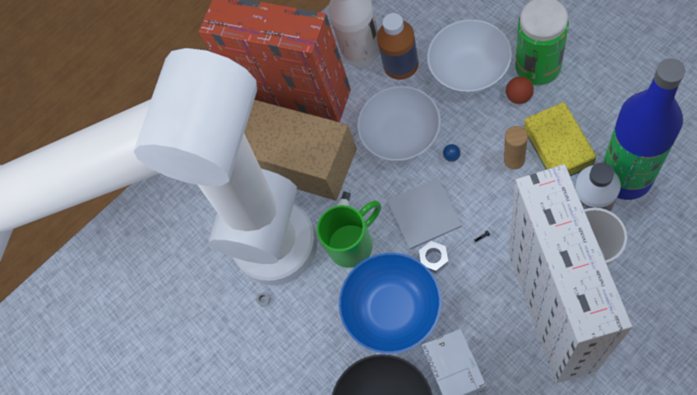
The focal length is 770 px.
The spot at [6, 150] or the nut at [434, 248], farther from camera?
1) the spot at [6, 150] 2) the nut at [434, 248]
1) the spot at [6, 150]
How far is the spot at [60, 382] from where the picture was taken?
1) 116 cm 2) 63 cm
1) 116 cm
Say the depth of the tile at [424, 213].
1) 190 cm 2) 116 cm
2) 116 cm
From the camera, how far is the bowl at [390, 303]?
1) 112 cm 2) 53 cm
1) 112 cm
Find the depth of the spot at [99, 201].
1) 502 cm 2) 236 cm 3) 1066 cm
2) 236 cm
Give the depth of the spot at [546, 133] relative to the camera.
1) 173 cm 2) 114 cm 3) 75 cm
2) 114 cm
